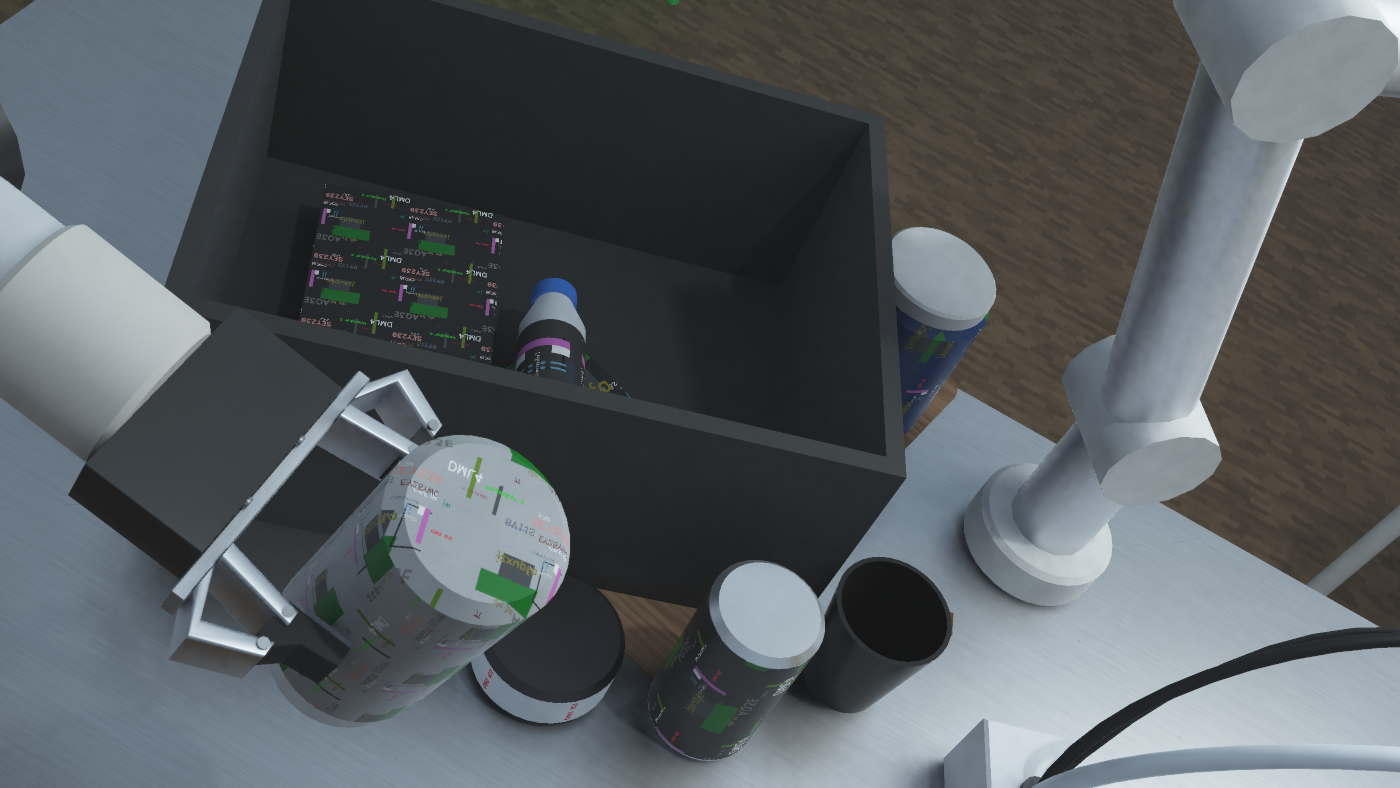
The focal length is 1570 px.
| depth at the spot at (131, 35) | 112 cm |
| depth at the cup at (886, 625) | 97 cm |
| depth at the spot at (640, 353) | 108 cm |
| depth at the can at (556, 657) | 88 cm |
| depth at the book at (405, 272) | 101 cm |
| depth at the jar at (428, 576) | 53 cm |
